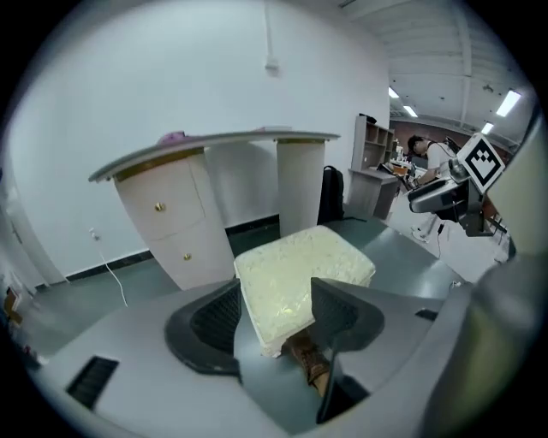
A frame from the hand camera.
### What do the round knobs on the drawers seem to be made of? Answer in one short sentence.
They seem to be made of shiny, gold-coloured metal.

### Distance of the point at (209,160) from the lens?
Approx. 31.0 inches

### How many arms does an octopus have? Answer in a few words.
Eight arms

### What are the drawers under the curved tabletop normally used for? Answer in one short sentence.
They are normally used for storing small items.

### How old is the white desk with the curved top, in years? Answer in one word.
Unknown

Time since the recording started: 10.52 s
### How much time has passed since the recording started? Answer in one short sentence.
10.52 seconds have passed since the recording started.

